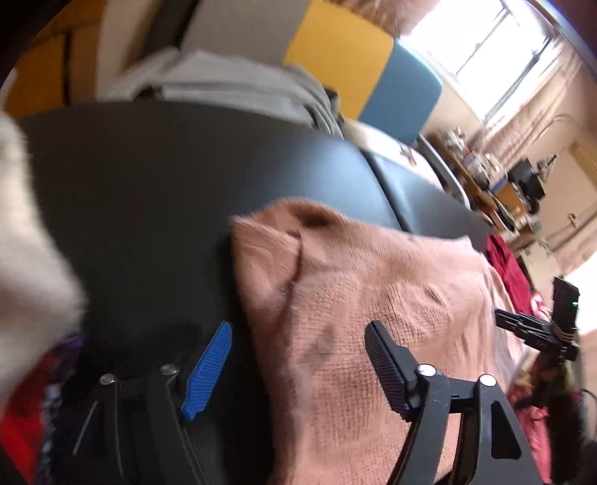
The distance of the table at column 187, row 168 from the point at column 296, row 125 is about 234 mm.
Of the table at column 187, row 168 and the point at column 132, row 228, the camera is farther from the table at column 187, row 168.
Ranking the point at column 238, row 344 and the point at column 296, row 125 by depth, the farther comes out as the point at column 296, row 125.
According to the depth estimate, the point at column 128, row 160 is 182 mm from the camera.
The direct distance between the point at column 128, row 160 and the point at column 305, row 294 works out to 233 mm.
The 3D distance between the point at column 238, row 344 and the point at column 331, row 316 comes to 68 mm.
